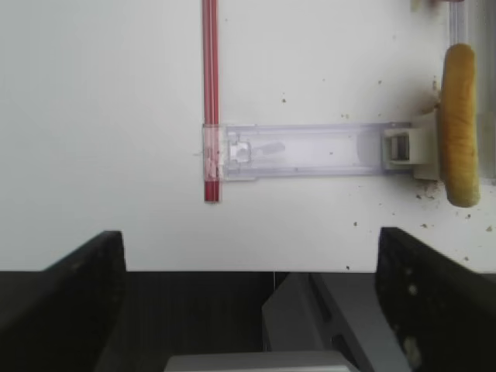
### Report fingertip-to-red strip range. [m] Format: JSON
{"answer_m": 0.146}

